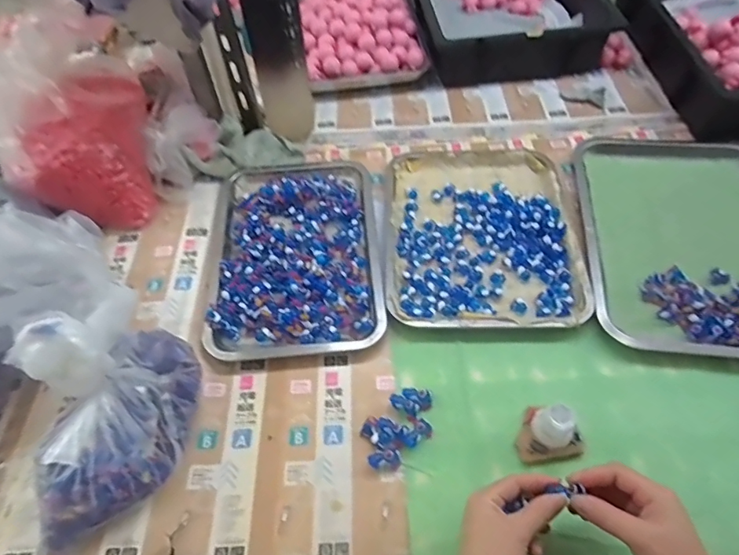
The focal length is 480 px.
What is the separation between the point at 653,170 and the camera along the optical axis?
2.296 ft

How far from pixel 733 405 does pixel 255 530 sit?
50.3cm

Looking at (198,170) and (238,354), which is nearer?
(238,354)

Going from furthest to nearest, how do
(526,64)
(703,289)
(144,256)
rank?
1. (526,64)
2. (144,256)
3. (703,289)

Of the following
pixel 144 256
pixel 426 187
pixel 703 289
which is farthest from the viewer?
pixel 426 187

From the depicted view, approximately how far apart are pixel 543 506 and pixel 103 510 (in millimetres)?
373

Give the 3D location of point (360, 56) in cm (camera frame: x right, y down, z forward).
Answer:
(-1.6, -38.1, 83.0)

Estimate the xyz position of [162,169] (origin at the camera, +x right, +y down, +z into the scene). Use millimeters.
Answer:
(-280, -146, 650)

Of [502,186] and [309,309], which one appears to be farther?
[502,186]

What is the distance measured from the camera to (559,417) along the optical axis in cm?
45.5

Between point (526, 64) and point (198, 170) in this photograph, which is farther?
point (526, 64)

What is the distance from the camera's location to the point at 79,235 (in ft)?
1.77

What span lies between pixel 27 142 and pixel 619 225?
2.473 ft

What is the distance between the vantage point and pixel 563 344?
0.55 m

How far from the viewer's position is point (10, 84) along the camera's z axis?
603 mm

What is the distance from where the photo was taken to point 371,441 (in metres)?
0.49

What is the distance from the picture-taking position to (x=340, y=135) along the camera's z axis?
0.79 meters

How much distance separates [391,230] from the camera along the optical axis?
2.107 feet

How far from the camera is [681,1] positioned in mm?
995

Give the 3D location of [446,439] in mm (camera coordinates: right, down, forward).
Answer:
(79, 166, 492)

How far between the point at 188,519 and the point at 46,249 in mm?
309

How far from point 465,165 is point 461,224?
5.08 inches

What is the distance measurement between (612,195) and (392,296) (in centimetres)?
35.1
